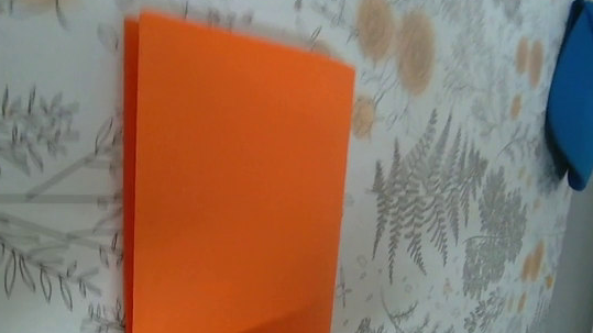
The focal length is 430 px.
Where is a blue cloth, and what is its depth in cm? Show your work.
Pixel: (573, 113)
Endpoints: (573, 2), (573, 188)
Apparent span = 188 - 2 = 186 px
True span ≈ 18.6 cm
Distance = focal length · true span / apparent span = 430 · 18.6 / 186 = 43.0 cm
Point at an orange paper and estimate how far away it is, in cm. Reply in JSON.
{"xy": [239, 119], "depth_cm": 13.7}
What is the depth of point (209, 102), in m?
0.129
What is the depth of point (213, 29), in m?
0.128
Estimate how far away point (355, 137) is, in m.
0.192
